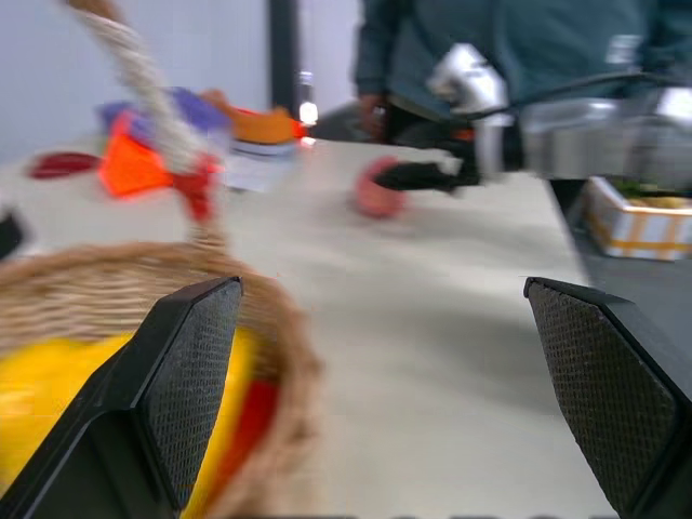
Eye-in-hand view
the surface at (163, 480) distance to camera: 2.5 in
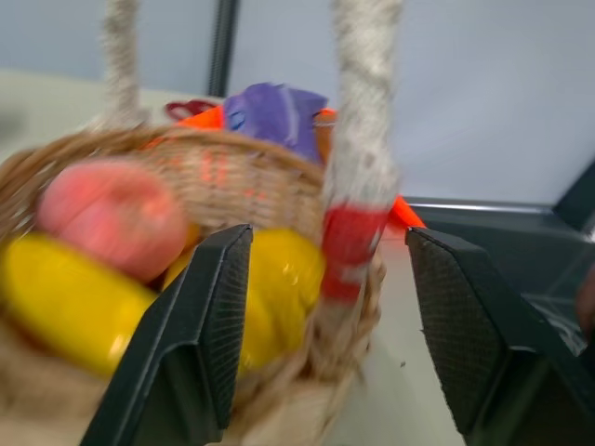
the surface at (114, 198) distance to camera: 7.2 in
